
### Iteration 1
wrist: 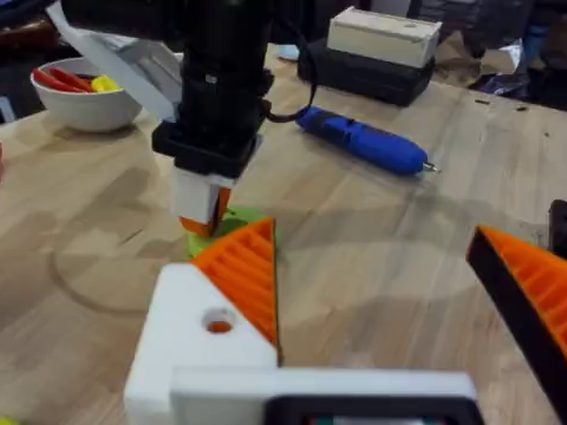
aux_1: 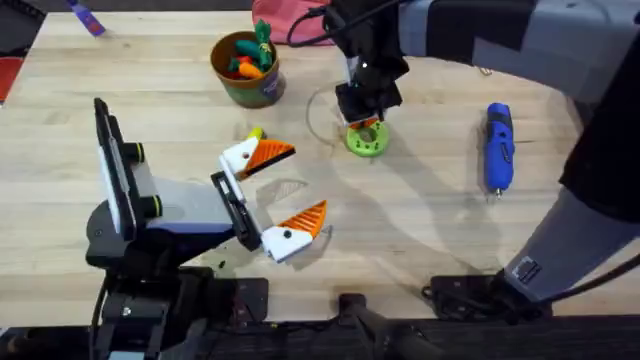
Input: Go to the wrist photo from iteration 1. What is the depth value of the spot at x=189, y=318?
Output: Approximately 131 millimetres.

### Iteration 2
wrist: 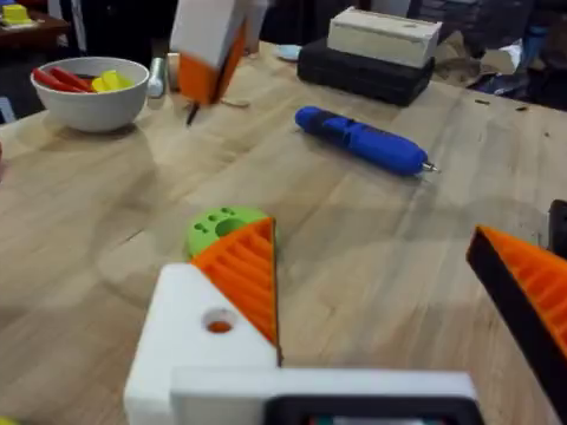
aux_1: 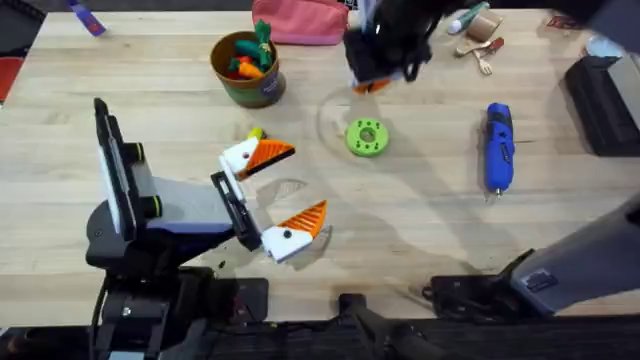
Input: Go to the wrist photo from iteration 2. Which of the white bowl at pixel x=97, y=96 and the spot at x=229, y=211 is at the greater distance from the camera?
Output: Probably the white bowl at pixel x=97, y=96.
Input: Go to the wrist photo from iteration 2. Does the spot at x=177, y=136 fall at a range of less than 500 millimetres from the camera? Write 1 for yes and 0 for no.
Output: 0
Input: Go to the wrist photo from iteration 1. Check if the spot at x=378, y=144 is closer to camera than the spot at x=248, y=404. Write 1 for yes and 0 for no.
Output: 0
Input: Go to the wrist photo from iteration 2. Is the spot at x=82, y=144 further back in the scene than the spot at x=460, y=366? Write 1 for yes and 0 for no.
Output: 1
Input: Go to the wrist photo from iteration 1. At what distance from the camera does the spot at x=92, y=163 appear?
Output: The spot at x=92, y=163 sits about 538 millimetres away.
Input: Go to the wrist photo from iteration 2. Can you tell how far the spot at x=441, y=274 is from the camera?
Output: About 429 millimetres from the camera.
